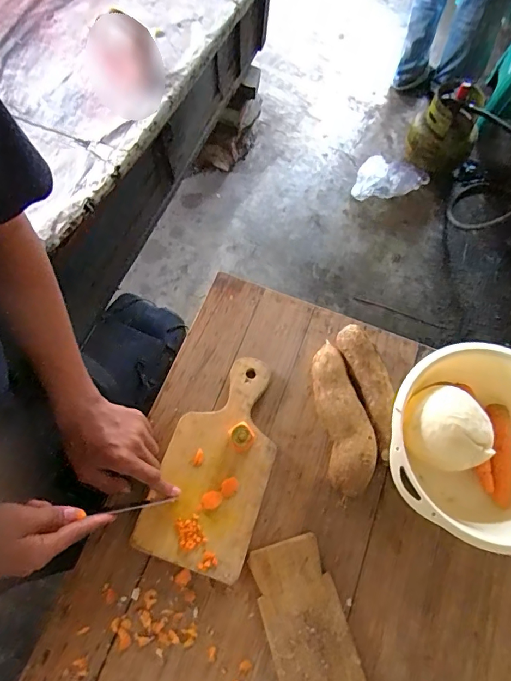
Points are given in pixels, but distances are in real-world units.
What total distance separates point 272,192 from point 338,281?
47.9cm

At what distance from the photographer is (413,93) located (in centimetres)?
199.0

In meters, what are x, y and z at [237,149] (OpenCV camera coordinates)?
(-0.072, -0.776, 1.757)

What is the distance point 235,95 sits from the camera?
1.66m

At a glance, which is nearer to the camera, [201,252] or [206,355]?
[206,355]

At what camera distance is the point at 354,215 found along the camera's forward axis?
172.9cm

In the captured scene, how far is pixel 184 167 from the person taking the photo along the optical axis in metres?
1.47

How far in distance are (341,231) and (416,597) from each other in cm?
137.4

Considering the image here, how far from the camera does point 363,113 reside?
1.92 metres

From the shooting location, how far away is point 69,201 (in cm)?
75.1

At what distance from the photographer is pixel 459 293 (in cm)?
155.8

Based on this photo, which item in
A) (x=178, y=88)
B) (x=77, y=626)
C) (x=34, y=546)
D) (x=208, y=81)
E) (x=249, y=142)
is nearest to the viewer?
(x=34, y=546)

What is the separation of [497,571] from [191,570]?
39.5 cm

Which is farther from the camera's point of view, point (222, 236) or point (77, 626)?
point (222, 236)

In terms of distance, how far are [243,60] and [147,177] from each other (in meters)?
0.71

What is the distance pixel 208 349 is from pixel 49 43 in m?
0.76

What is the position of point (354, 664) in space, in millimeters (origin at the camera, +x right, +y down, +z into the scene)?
(118, 387, 516)

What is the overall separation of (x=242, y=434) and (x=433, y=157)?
1.57 metres

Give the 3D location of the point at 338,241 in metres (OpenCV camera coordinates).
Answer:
(0.319, -0.380, 1.666)

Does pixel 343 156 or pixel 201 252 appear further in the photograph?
pixel 343 156

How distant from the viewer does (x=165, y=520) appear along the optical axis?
55.2cm

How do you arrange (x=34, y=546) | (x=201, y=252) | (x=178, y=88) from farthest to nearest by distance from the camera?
(x=201, y=252), (x=178, y=88), (x=34, y=546)

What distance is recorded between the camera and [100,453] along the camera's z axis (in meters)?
0.53
